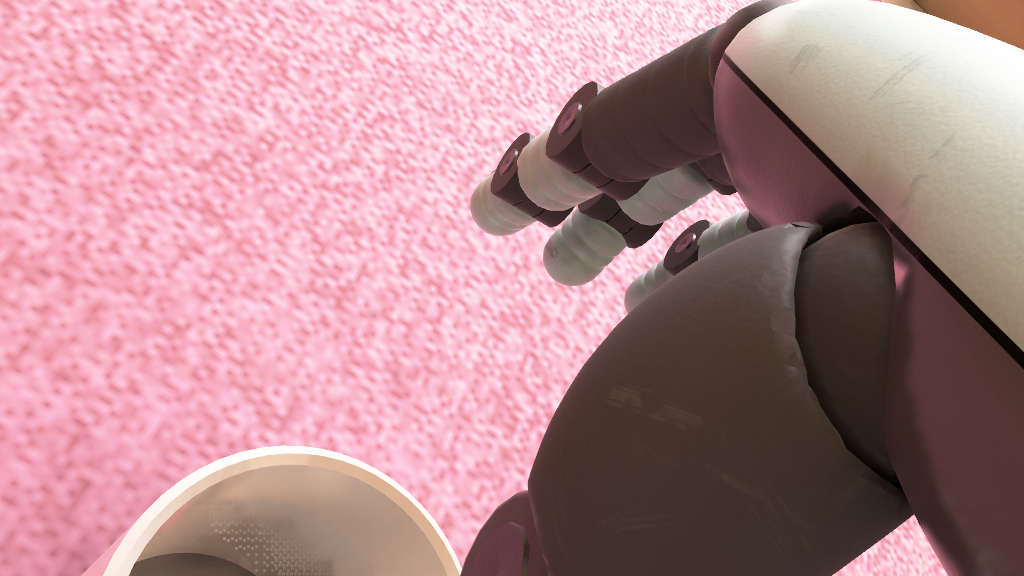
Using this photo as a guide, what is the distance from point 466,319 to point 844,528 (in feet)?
0.906

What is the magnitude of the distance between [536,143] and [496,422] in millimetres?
178

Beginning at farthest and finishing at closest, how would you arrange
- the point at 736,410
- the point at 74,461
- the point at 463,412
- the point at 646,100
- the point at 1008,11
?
the point at 1008,11 → the point at 463,412 → the point at 74,461 → the point at 646,100 → the point at 736,410

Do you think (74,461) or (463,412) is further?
(463,412)

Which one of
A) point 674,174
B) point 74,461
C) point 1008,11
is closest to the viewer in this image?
point 674,174

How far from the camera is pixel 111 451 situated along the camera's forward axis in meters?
0.259

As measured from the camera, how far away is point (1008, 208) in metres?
0.065

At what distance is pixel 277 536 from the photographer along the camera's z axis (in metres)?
0.238

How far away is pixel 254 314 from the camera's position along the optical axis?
30.1 cm

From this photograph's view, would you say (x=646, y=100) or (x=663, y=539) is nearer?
(x=663, y=539)

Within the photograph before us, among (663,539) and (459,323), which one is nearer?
(663,539)

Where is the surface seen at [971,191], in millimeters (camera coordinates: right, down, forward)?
(34, -7, 69)

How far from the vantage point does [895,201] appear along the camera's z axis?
0.247 feet

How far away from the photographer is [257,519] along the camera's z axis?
230mm

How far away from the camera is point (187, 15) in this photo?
336 mm

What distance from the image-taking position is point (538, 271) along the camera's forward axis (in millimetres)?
382

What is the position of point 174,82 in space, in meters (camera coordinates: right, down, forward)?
(-0.115, -0.070, 0.321)

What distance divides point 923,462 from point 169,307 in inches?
10.17

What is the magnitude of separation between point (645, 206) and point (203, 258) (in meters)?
0.165

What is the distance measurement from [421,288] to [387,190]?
0.041 meters

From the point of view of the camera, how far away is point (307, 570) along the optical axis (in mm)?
245

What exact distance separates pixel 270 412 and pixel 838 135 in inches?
9.28

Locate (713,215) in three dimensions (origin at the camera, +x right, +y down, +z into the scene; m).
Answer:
(0.100, -0.036, 0.467)
